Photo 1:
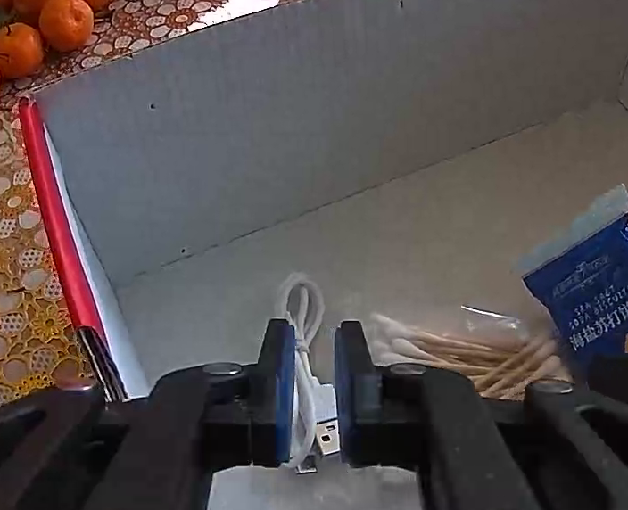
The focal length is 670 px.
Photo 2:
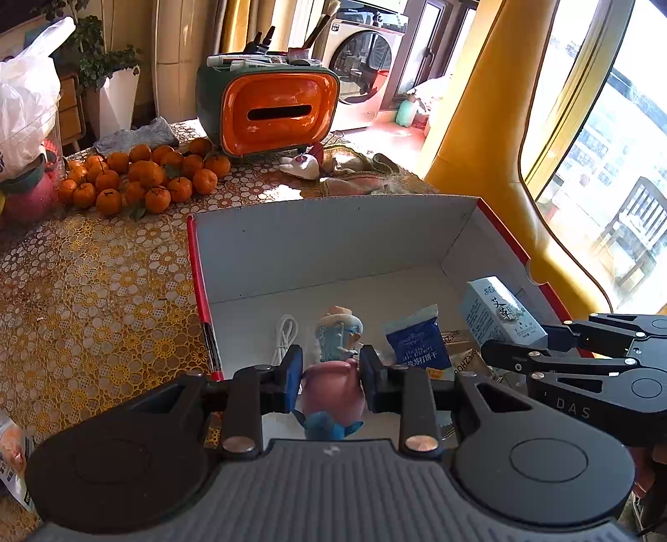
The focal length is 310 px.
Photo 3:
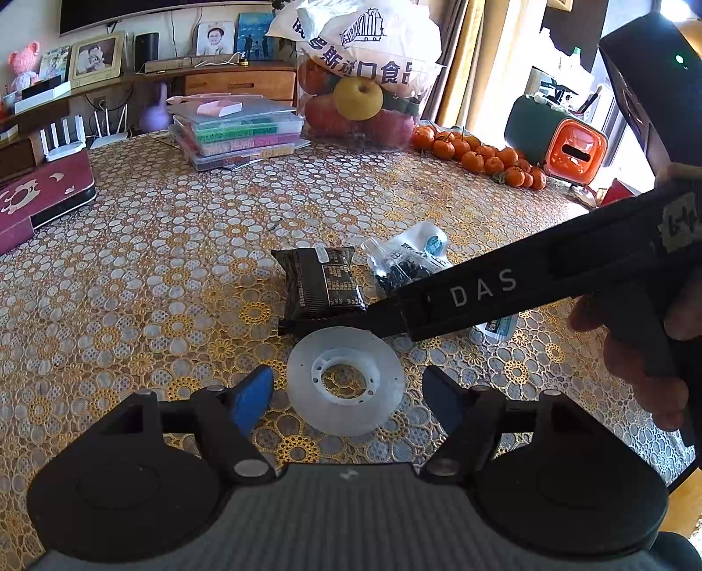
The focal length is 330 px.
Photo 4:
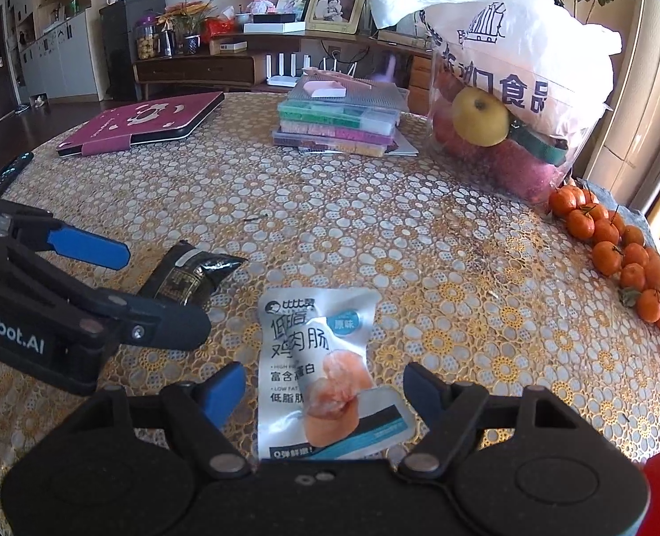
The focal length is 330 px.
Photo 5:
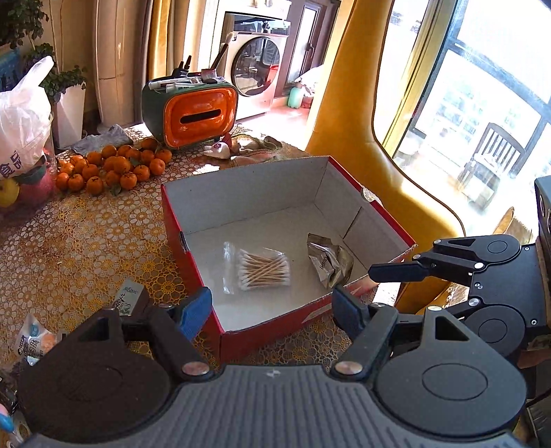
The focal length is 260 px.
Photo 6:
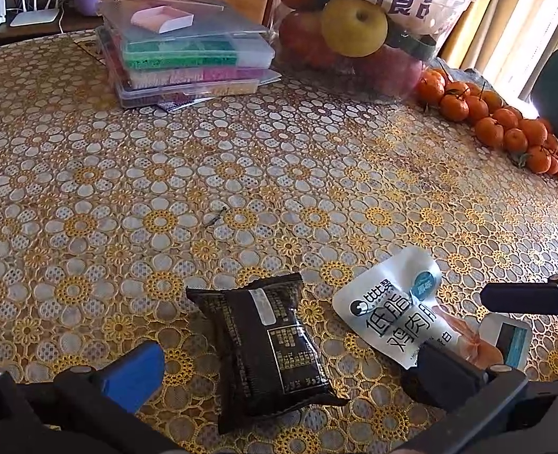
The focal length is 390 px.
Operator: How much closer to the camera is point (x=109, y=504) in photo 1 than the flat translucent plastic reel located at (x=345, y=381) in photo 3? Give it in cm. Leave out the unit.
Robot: 10.5
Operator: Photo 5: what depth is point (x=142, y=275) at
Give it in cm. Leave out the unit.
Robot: 32.5
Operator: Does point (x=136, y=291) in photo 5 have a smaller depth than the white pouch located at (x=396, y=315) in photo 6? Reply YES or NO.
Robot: NO
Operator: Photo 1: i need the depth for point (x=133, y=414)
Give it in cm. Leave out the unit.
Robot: 8.8
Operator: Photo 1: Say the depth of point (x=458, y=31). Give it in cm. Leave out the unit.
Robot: 24.3
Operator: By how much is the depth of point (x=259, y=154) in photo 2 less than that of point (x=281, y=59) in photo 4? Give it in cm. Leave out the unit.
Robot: 116.2
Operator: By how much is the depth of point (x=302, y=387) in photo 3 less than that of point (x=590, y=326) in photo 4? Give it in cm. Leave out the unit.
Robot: 5.7
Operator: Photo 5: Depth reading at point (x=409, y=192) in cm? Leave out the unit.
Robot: 69.9
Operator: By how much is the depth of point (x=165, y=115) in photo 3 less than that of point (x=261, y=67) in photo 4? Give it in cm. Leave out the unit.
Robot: 38.5
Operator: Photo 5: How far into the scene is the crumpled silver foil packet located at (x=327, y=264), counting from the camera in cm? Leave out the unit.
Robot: 36.0
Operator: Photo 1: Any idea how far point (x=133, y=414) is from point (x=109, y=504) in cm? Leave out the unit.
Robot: 2.3
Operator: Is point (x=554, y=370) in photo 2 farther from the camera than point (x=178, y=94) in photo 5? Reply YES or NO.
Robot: NO
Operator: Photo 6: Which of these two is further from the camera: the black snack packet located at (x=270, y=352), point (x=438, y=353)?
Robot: black snack packet located at (x=270, y=352)
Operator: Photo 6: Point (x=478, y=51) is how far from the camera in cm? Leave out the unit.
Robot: 130.3
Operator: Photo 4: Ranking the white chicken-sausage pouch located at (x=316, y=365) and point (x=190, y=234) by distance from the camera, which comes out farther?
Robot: point (x=190, y=234)
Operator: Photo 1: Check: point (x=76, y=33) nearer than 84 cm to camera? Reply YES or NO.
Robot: YES
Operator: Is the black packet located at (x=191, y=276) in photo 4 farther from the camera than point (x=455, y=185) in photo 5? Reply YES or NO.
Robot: NO
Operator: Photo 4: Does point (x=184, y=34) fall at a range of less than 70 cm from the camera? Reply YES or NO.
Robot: NO
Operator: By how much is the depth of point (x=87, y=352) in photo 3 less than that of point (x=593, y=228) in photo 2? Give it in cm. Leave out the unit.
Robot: 137.6
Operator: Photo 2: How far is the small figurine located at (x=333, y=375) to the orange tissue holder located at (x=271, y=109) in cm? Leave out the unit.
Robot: 38.3
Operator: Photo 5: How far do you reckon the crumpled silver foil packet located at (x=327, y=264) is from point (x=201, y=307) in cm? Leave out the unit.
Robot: 26.6
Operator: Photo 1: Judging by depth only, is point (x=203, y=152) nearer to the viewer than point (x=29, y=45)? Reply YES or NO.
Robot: YES
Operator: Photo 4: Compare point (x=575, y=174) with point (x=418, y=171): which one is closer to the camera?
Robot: point (x=418, y=171)
